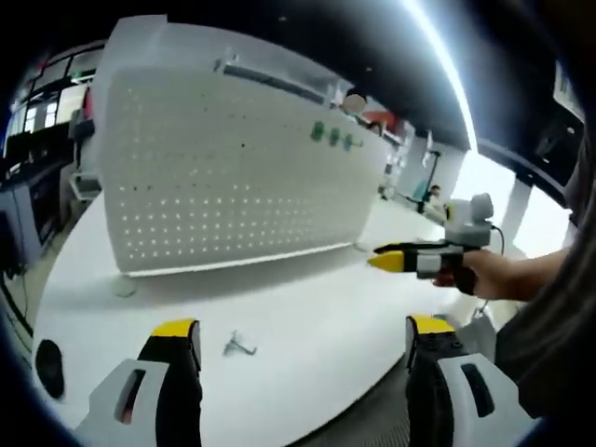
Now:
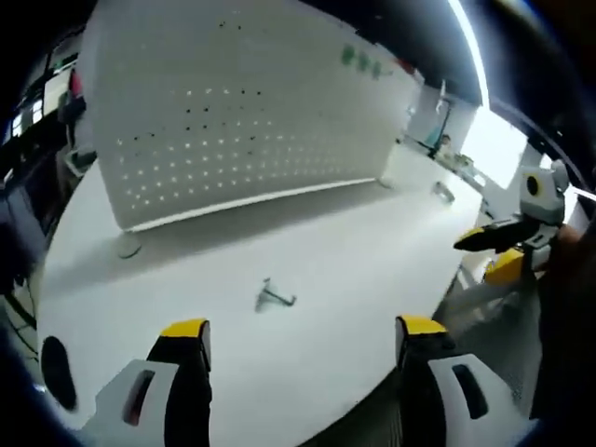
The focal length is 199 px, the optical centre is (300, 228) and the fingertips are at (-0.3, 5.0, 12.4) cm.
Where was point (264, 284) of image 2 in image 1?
[232, 336]
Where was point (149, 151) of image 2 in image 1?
[146, 200]
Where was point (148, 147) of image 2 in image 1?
[146, 197]
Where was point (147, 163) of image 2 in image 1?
[144, 210]
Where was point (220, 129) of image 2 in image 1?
[207, 192]
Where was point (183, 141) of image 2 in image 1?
[177, 197]
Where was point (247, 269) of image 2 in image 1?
[221, 322]
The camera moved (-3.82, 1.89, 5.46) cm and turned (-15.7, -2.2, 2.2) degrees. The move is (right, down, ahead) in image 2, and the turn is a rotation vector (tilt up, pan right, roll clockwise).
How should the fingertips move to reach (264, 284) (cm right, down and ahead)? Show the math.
Match in image 1: (232, 336)
Lens distortion: too large to triangulate
Depth by eye: about 24.4 cm
Right of the camera: about -4.6 cm
Down from the camera: about 7.3 cm
Offset = (right, down, depth) - fingertips = (-4.6, 7.3, 24.4) - (-0.3, 5.0, 12.4) = (-4.3, 2.3, 12.0) cm
Would closing now pinch that exact spot? no
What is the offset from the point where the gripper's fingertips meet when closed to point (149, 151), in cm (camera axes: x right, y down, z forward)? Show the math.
Match in image 1: (146, 200)
Lens distortion: too large to triangulate
Depth by eye: about 19.6 cm
Right of the camera: about -20.6 cm
Down from the camera: about -10.4 cm
Offset = (right, down, depth) - fingertips = (-20.6, -10.4, 19.6) - (-0.3, 5.0, 12.4) = (-20.3, -15.4, 7.2) cm
Would closing now pinch that exact spot? no
